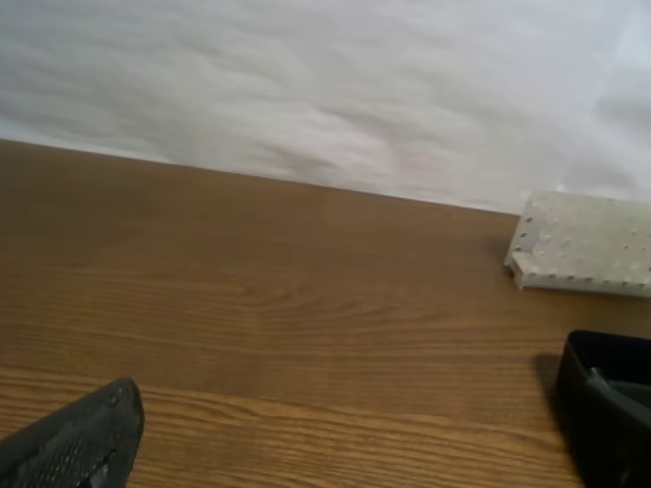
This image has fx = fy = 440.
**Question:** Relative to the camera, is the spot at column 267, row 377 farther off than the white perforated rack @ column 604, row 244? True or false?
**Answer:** false

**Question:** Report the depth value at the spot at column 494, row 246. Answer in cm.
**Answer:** 54.3

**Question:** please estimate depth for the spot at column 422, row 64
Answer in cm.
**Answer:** 54.9

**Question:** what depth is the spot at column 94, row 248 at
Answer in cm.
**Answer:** 44.4

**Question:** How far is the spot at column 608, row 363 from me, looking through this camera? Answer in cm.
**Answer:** 34.2

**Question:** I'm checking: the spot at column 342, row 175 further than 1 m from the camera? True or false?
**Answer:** false

